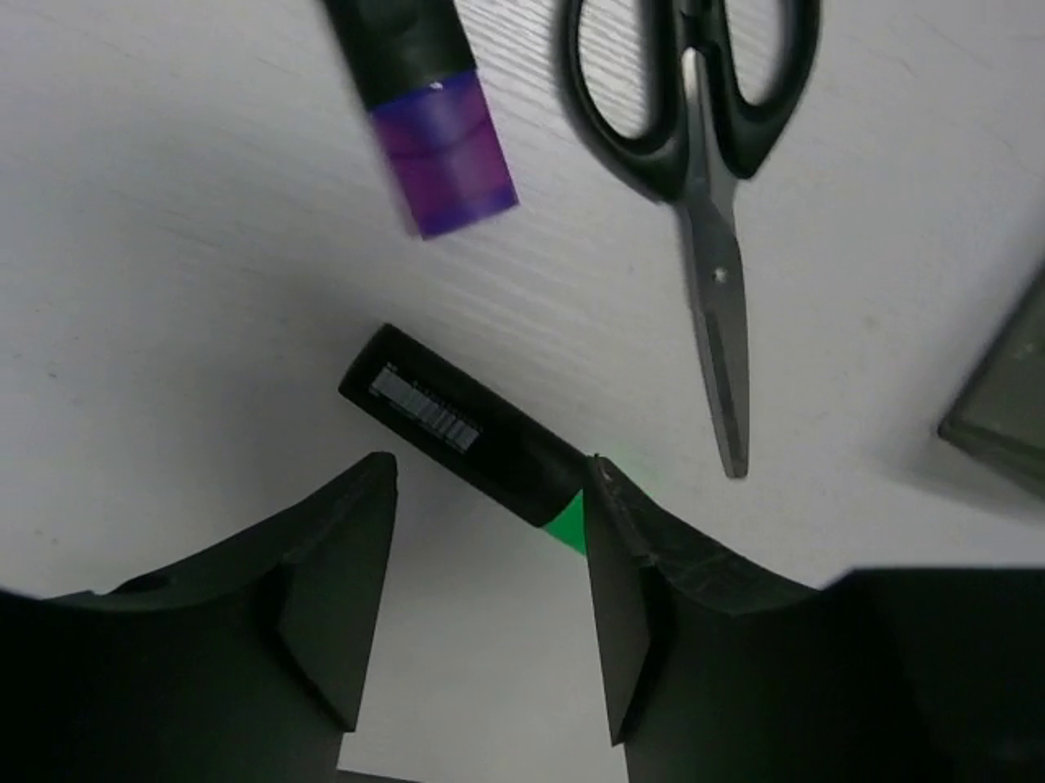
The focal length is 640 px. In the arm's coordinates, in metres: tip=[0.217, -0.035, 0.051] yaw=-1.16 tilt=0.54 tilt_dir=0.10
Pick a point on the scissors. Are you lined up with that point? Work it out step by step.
Scissors: at (706, 139)
Going straight down, the gripper lands at: (472, 420)
Offset right in the picture ≈ 0.063 m
Offset up in the picture ≈ 0.072 m
Picture right, in the arm's axes = (cos(yaw), sin(yaw)) = (cos(-1.16), sin(-1.16)) = (0.399, -0.917)
Picture up, in the arm's axes = (-sin(yaw), cos(yaw)) = (0.917, 0.399)
Move = offset right · picture right + offset up · picture up = 0.063 · (0.399, -0.917) + 0.072 · (0.917, 0.399) = (0.091, -0.029) m
New position = tip + move = (0.217, -0.035) + (0.091, -0.029) = (0.308, -0.064) m
Distance to move = √(0.091² + (-0.029)²) = 0.096 m
Lined up (within 0.02 m)? 0.096 ≥ 0.02, so no
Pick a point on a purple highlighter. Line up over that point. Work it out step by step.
Purple highlighter: at (409, 53)
Going straight down, the gripper lands at: (472, 420)
Offset right in the picture ≈ -0.012 m
Offset up in the picture ≈ 0.089 m
Picture right, in the arm's axes = (cos(yaw), sin(yaw)) = (cos(-1.16), sin(-1.16)) = (0.399, -0.917)
Picture up, in the arm's axes = (-sin(yaw), cos(yaw)) = (0.917, 0.399)
Move = offset right · picture right + offset up · picture up = -0.012 · (0.399, -0.917) + 0.089 · (0.917, 0.399) = (0.077, 0.047) m
New position = tip + move = (0.217, -0.035) + (0.077, 0.047) = (0.294, 0.012) m
Distance to move = √(0.077² + 0.047²) = 0.090 m
Lined up already (within 0.02 m)? 0.090 ≥ 0.02, so no
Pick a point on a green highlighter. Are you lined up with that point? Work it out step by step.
Green highlighter: at (400, 382)
Going straight down, the gripper lands at: (472, 420)
Offset right in the picture ≈ -0.019 m
Offset up in the picture ≈ 0.012 m
Picture right, in the arm's axes = (cos(yaw), sin(yaw)) = (cos(-1.16), sin(-1.16)) = (0.399, -0.917)
Picture up, in the arm's axes = (-sin(yaw), cos(yaw)) = (0.917, 0.399)
Move = offset right · picture right + offset up · picture up = -0.019 · (0.399, -0.917) + 0.012 · (0.917, 0.399) = (0.003, 0.022) m
New position = tip + move = (0.217, -0.035) + (0.003, 0.022) = (0.220, -0.013) m
Distance to move = √(0.003² + 0.022²) = 0.022 m
Lined up (within 0.02 m)? 0.022 ≥ 0.02, so no
